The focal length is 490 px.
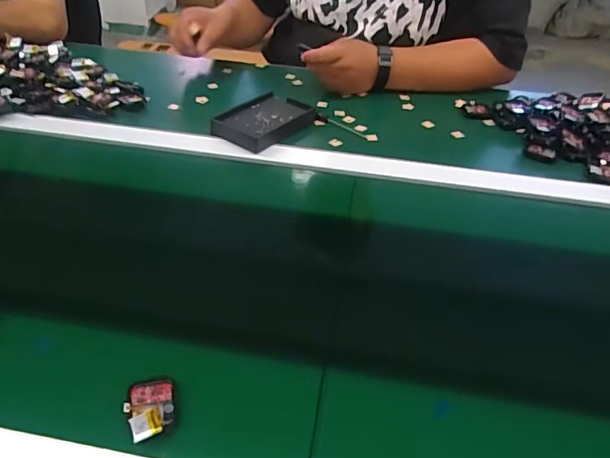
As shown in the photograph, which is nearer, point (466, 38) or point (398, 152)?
point (398, 152)

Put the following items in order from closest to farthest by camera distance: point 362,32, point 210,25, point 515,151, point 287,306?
1. point 515,151
2. point 210,25
3. point 362,32
4. point 287,306

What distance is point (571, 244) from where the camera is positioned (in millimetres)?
854

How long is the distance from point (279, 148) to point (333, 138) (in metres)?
0.085

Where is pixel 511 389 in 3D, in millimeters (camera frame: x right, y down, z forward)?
(427, 332, 1031)

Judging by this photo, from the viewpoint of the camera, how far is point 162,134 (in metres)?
0.691

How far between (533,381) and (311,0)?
879 millimetres

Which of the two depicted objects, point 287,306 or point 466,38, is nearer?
point 466,38

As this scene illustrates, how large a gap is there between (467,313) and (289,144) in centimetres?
60.8

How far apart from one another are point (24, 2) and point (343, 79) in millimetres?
614

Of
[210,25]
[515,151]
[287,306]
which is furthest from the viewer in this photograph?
[287,306]

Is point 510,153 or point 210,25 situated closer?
point 510,153

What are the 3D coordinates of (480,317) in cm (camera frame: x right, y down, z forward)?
(37.3, 18.9, 106.0)

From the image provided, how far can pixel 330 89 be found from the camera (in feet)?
2.697

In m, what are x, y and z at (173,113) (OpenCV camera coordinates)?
(-0.200, -0.175, 0.745)

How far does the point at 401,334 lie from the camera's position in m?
1.103

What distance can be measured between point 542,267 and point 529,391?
254 mm

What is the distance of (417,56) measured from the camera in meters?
0.824

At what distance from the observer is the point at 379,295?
110.6cm

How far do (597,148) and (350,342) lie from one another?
620 millimetres

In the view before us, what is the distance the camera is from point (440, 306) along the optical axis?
1086mm

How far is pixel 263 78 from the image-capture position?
0.874 meters

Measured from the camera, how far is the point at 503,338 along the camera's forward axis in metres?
1.043
